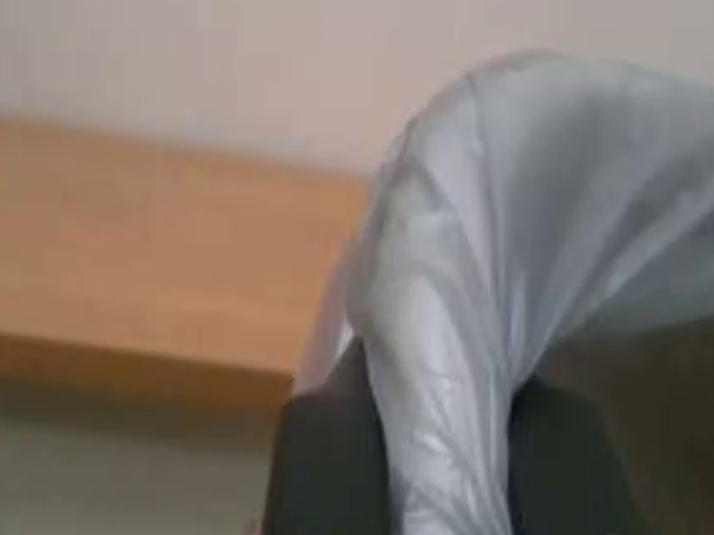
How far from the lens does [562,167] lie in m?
0.127

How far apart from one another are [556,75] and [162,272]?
0.256 meters

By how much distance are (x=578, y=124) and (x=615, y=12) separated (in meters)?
0.538

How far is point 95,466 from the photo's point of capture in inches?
11.65

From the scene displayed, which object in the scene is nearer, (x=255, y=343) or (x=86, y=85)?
(x=255, y=343)

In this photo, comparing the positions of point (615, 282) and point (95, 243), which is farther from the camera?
point (95, 243)

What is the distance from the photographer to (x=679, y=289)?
0.138 metres

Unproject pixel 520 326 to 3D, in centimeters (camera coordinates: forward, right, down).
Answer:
(12.5, 2.5, 0.7)

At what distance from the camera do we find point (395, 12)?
2.001ft

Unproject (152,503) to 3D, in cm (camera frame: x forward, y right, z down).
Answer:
(30.2, -7.6, 6.6)

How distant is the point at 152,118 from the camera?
0.606m

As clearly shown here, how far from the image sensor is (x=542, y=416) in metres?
0.120

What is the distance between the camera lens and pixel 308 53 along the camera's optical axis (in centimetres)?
60.9

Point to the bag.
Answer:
[454, 436]

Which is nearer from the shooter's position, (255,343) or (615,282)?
(615,282)

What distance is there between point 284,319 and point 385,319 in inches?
8.44

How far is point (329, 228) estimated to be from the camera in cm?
47.4

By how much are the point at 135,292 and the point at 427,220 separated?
225mm
